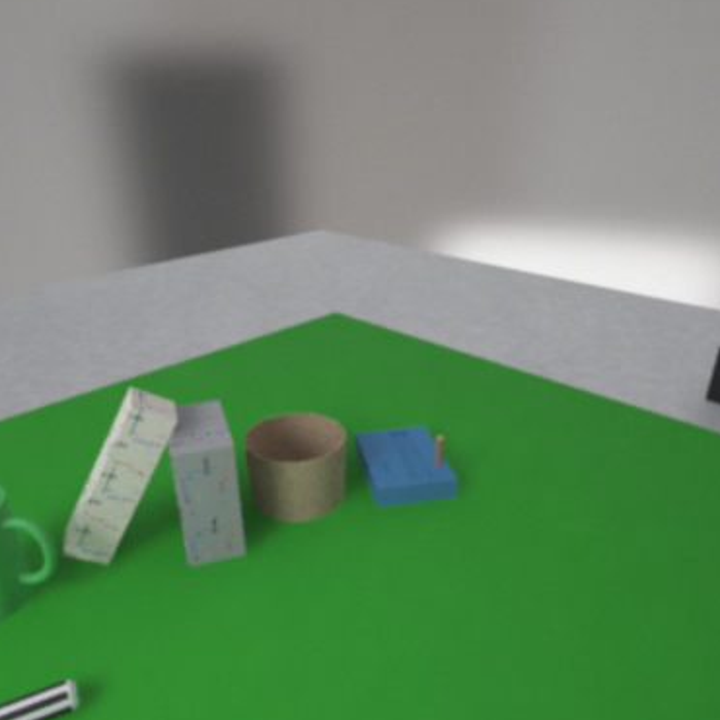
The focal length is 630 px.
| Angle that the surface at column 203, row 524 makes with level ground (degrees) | 90 |
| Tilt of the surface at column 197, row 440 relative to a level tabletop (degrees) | 1 |
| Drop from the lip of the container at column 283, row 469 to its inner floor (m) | 0.072 |
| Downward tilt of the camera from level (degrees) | 23 |
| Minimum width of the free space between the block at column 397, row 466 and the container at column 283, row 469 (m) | 0.030 |
